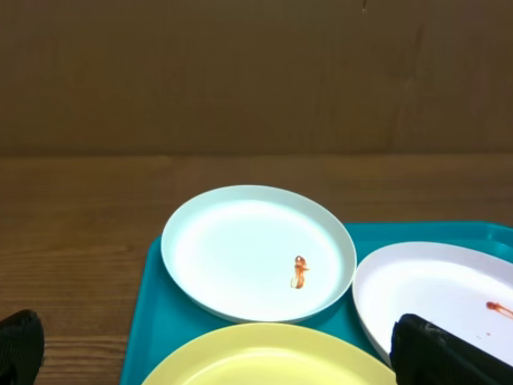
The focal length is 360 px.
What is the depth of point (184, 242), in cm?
36.9
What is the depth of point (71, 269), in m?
0.365
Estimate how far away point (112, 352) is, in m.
0.284
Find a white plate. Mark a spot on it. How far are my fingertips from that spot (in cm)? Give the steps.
Where the fingertips would meet: pixel (214, 330), depth ≈ 9.5 cm
White plate: pixel (236, 234), depth ≈ 39.0 cm
Ahead = object depth - fingertip depth = 39.0 - 9.5 = 29.5 cm
Right of the fingertips ≈ 2.1 cm
Down from the fingertips ≈ 0.1 cm
Total distance = √(ahead² + right² + down²) = √(29.5² + 2.1² + 0.1²) = 29.6 cm
